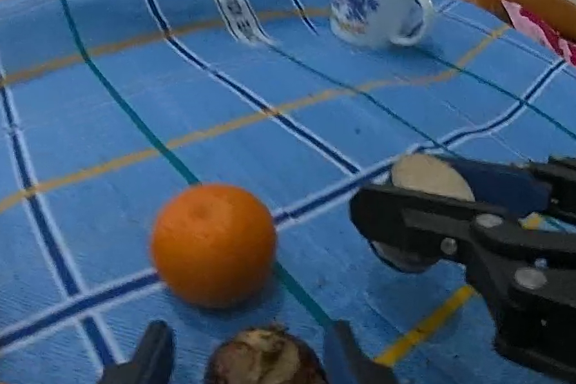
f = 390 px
Sweeping the big orange located at (212, 243) farther from the pale-topped fruit located at (432, 176): fingers go on which side of the big orange located at (212, 243), left or right, in the camera view? Right.
If tape were laid horizontally from the left edge of the picture, which would it reach using less tape, the big orange located at (212, 243) or the pale-topped fruit located at (432, 176)? The big orange.
Trimming the image upward from its lower edge, which of the big orange located at (212, 243) or the pale-topped fruit located at (432, 176) is the last to be trimmed off? The pale-topped fruit.
